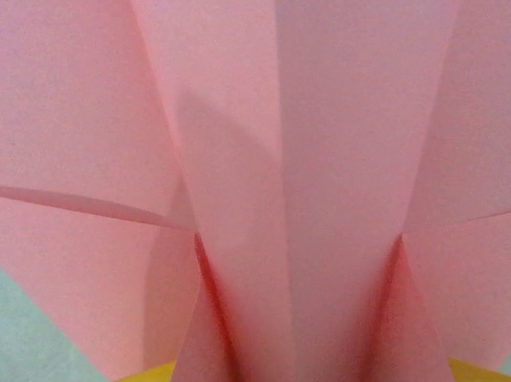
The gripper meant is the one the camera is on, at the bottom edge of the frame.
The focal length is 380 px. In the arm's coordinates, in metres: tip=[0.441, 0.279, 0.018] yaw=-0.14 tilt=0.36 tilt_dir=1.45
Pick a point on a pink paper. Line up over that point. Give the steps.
Pink paper: at (116, 282)
Spot straight below the gripper: (307, 368)
Gap right in the image ≈ -0.046 m
Gap up in the image ≈ 0.023 m
Image right, in the arm's axes = (cos(yaw), sin(yaw)) = (cos(-0.14), sin(-0.14)) = (0.990, -0.140)
Image up, in the arm's axes = (-sin(yaw), cos(yaw)) = (0.140, 0.990)
Move = gap right × image right + gap up × image up = -0.046 × (0.990, -0.140) + 0.023 × (0.140, 0.990) = (-0.042, 0.029) m
New position = tip + move = (0.441, 0.279) + (-0.042, 0.029) = (0.399, 0.308) m
Length of the move = √((-0.042)² + 0.029²) = 0.051 m
Lined up to begin with (within 0.02 m)? 0.051 ≥ 0.02, so no
